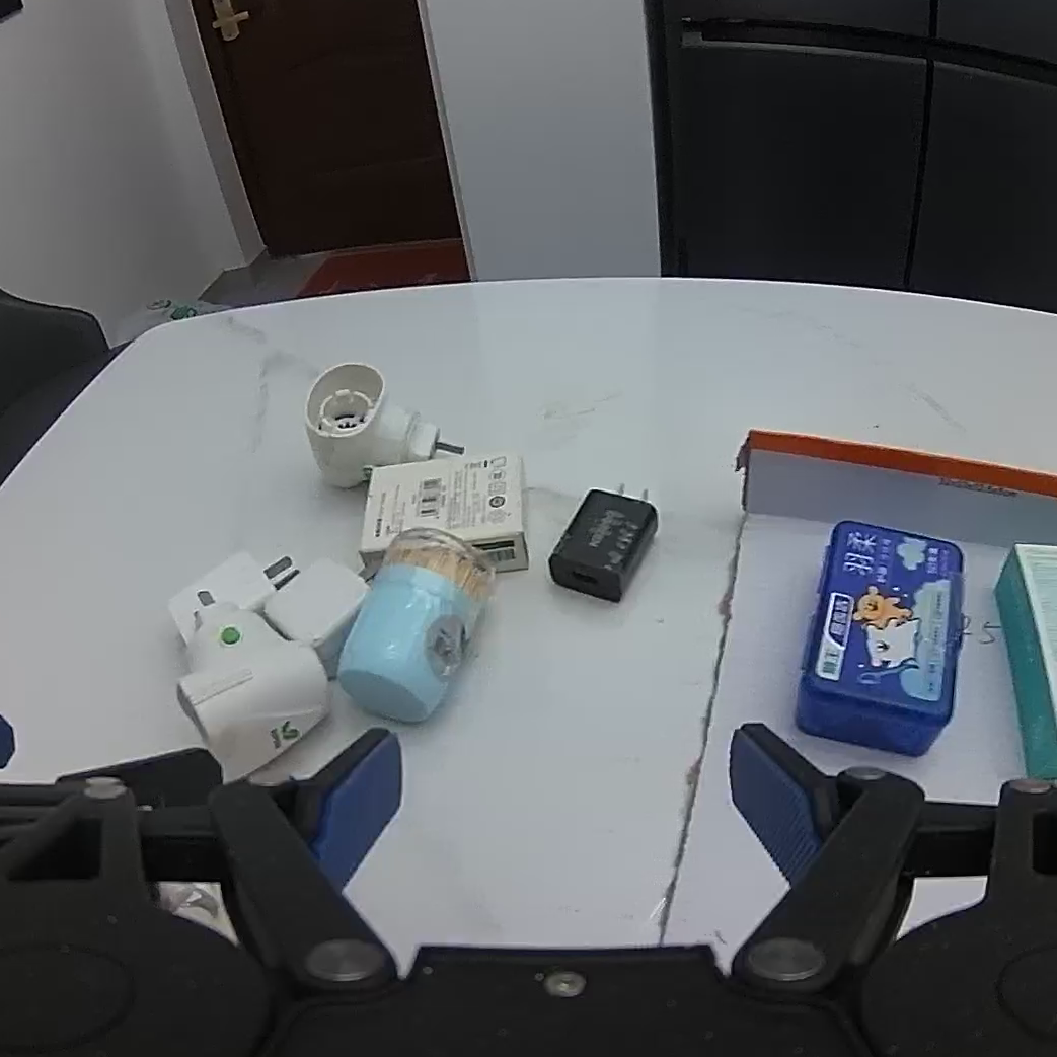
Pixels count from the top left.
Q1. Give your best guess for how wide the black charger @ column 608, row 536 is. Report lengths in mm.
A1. About 36mm

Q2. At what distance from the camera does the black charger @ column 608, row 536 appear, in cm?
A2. About 33.2cm

